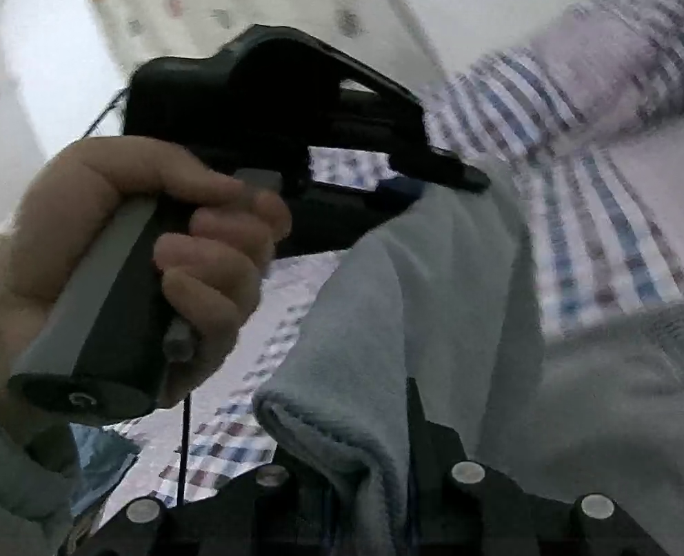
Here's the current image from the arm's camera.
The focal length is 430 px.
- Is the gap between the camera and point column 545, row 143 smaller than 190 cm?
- Yes.
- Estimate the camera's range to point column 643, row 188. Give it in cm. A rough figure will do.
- Around 55 cm.
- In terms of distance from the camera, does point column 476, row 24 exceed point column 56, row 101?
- No.
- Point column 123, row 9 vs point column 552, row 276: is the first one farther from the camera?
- Yes.
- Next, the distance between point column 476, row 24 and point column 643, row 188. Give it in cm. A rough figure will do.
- Around 84 cm.
